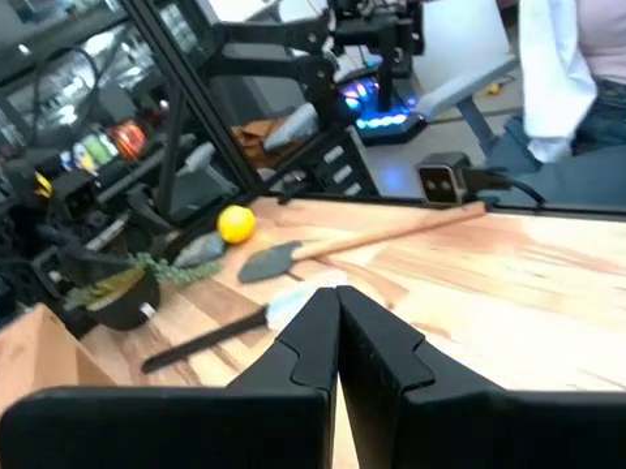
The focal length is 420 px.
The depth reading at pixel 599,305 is 262 mm.
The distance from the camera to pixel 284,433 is 35 mm.
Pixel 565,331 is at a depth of 259 mm.
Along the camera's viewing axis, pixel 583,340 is 249 mm out.
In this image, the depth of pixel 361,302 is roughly 94 mm.
